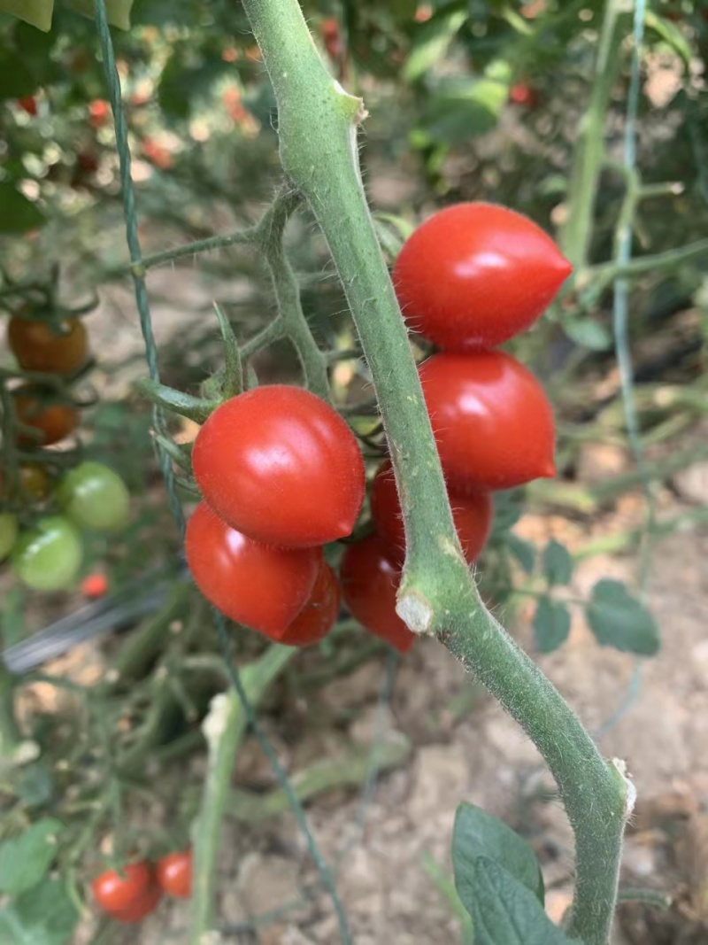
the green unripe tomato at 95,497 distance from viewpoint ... 36.7 cm
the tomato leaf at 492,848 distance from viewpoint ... 26.2 cm
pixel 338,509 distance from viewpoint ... 23.6 cm
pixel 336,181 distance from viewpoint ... 22.0 cm
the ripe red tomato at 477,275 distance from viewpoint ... 25.9 cm
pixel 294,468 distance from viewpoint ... 23.2 cm
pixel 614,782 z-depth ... 24.0 cm
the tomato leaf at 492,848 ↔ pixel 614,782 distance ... 3.8 cm
